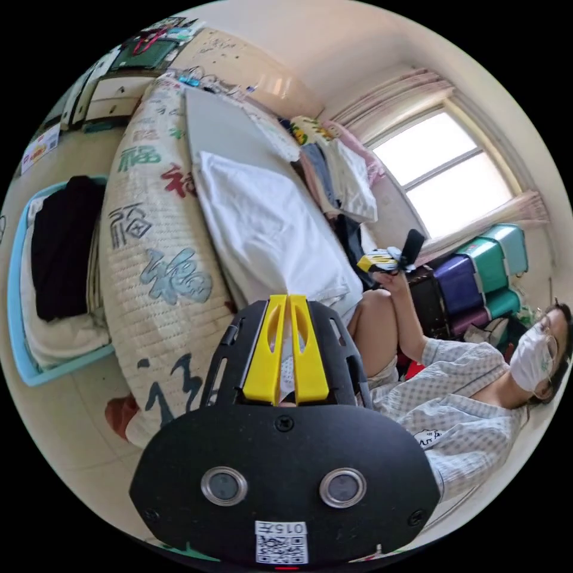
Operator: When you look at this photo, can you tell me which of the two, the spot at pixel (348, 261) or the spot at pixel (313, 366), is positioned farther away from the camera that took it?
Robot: The spot at pixel (348, 261)
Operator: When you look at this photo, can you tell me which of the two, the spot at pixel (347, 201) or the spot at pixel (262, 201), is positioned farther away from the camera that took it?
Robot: The spot at pixel (347, 201)
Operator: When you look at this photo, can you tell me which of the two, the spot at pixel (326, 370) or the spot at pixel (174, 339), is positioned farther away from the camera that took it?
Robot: The spot at pixel (174, 339)
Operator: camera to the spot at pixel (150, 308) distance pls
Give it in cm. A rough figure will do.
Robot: About 17 cm
